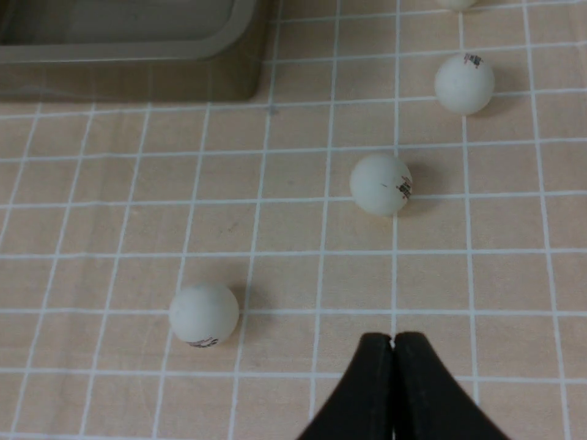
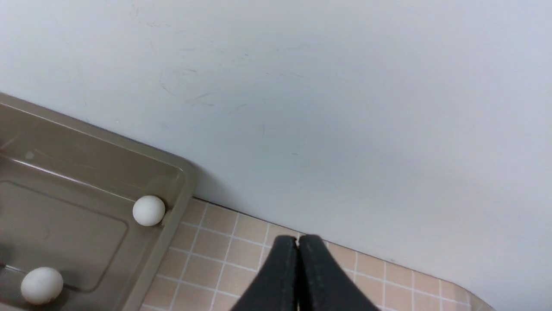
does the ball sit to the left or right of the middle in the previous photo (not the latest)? right
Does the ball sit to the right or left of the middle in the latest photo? left
